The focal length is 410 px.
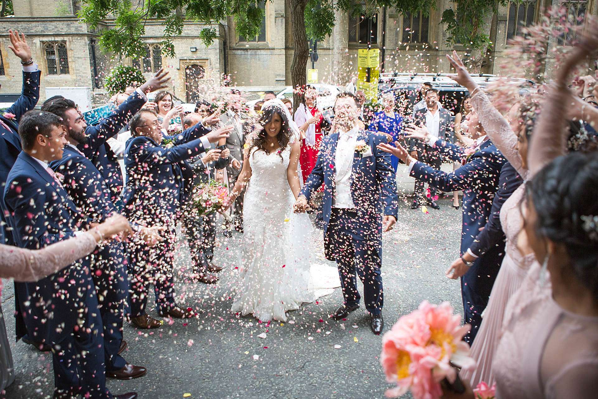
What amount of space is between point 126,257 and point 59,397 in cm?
134

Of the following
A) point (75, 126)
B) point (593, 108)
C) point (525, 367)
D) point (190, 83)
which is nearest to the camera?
point (525, 367)

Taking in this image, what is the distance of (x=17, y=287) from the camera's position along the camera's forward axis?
2.89m

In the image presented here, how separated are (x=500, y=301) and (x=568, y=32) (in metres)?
1.55

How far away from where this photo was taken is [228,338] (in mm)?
3859

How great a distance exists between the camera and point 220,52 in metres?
25.4

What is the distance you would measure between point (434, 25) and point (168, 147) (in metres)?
27.5

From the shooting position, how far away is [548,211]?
1.18m

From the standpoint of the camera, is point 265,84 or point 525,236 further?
point 265,84

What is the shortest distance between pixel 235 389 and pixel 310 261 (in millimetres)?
2071

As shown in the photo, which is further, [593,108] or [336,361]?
[336,361]

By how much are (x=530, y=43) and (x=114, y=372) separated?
3.70 metres

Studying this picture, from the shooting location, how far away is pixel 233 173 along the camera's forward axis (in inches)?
273

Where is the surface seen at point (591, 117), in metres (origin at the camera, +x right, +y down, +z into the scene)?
(1.67, -0.47, 2.33)

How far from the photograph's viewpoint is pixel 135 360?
3.53 meters

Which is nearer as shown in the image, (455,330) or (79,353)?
(455,330)

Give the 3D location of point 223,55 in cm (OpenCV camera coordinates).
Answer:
(-479, -909, 2578)

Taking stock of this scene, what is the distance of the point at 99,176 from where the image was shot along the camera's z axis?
10.4 ft

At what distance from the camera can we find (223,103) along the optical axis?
6.43 m

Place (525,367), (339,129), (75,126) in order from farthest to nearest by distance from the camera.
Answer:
(339,129) → (75,126) → (525,367)

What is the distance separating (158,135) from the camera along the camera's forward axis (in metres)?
4.15

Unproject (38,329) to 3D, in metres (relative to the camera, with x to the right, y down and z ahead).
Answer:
(-1.70, 0.85, 2.66)

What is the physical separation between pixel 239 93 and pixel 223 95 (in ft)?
0.90
